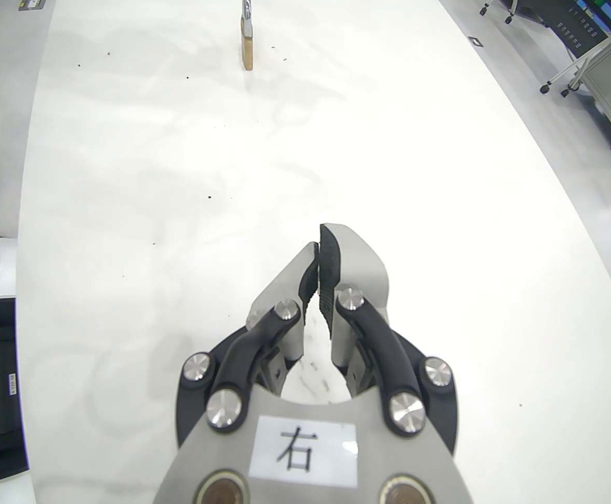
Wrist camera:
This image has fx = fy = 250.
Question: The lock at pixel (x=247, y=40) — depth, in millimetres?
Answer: ~245 millimetres

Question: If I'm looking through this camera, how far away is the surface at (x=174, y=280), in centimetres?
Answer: ~18.8 centimetres

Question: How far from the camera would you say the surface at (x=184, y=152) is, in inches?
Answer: ~8.8 inches

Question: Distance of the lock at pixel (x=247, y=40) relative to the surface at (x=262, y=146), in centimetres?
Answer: ~12.4 centimetres

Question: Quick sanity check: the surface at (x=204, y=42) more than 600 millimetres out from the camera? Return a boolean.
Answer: False

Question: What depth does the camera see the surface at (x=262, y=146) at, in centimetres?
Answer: ~23.9 centimetres

